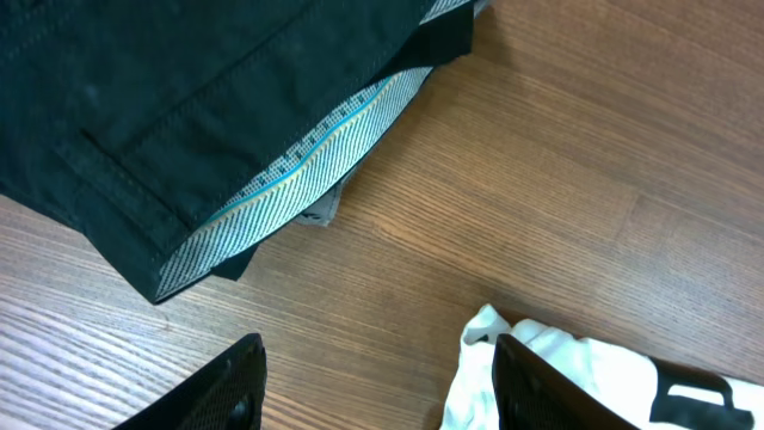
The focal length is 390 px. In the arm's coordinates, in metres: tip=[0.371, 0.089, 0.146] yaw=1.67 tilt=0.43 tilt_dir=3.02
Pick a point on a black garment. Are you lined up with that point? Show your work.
Black garment: pixel (162, 93)
Where the gripper would land: (356, 259)
Gap right in the image ≈ -0.073 m
Gap up in the image ≈ 0.075 m
Image right, in the arm's axes = (cos(yaw), sin(yaw)) = (cos(1.67), sin(1.67)) = (-0.099, 0.995)
Image up, in the arm's axes = (-sin(yaw), cos(yaw)) = (-0.995, -0.099)
Move = gap right × image right + gap up × image up = -0.073 × (-0.099, 0.995) + 0.075 × (-0.995, -0.099) = (-0.067, -0.080) m
Goal = tip + move = (0.371, 0.089) + (-0.067, -0.080) = (0.304, 0.009) m
Length of the move = √((-0.067)² + (-0.080)²) = 0.104 m
Lined up (within 0.02 m)? 0.104 ≥ 0.02, so no
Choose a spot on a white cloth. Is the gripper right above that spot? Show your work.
White cloth: pixel (614, 372)
Where the gripper would land: (356, 259)
Gap right in the image ≈ 0.172 m
Gap up in the image ≈ -0.074 m
Image right, in the arm's axes = (cos(yaw), sin(yaw)) = (cos(1.67), sin(1.67)) = (-0.099, 0.995)
Image up, in the arm's axes = (-sin(yaw), cos(yaw)) = (-0.995, -0.099)
Move = gap right × image right + gap up × image up = 0.172 × (-0.099, 0.995) + (-0.074) × (-0.995, -0.099) = (0.057, 0.178) m
Goal = tip + move = (0.371, 0.089) + (0.057, 0.178) = (0.428, 0.267) m
Length of the move = √(0.057² + 0.178²) = 0.187 m
Lined up (within 0.02 m)? 0.187 ≥ 0.02, so no
